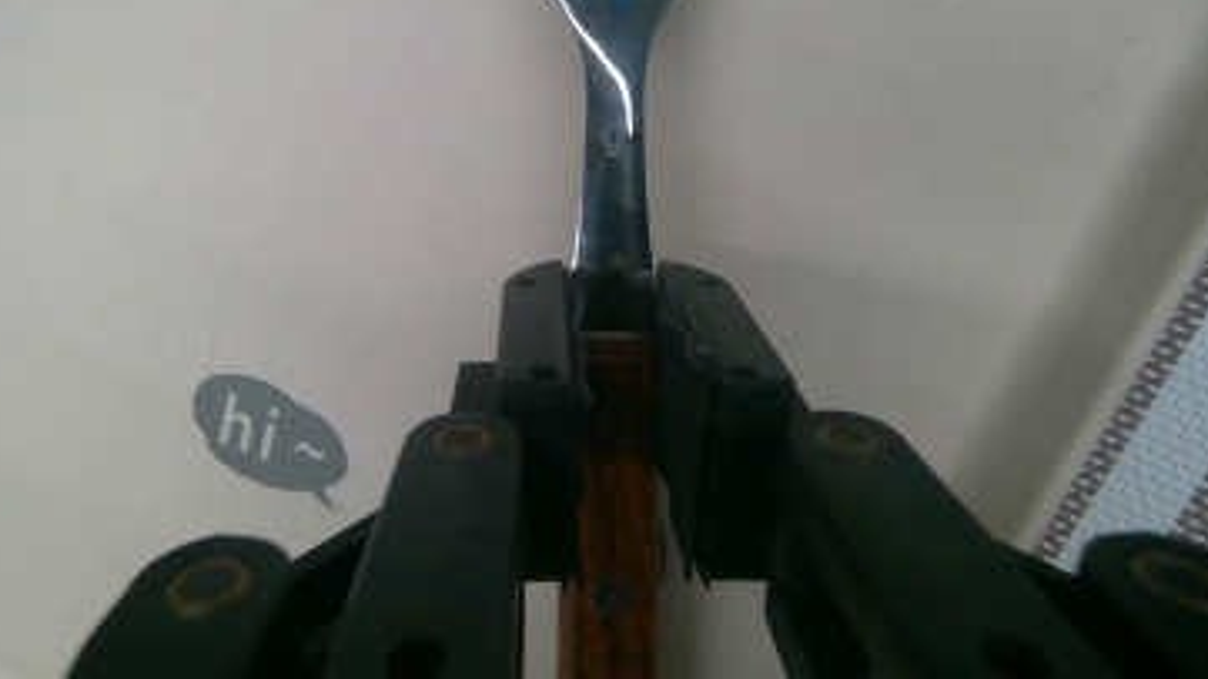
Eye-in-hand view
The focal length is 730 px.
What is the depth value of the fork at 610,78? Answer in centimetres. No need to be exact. 9 centimetres
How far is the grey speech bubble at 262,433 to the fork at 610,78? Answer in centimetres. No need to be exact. 9 centimetres
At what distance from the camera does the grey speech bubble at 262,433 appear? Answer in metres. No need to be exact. 0.13 metres
